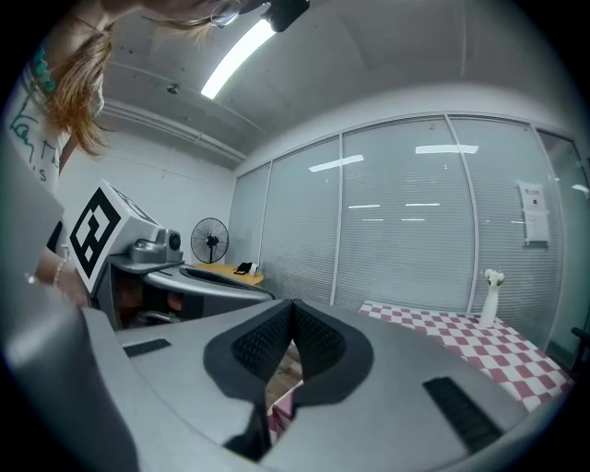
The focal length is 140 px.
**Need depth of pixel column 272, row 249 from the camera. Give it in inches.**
roughly 67.1 in

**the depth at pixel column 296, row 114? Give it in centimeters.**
roughly 177.4 cm

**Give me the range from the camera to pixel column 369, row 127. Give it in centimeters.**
roughly 109.0 cm

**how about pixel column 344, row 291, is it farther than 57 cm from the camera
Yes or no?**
yes

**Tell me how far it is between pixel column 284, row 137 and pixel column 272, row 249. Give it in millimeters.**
roughly 1658 mm

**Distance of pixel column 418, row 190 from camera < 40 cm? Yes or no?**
no

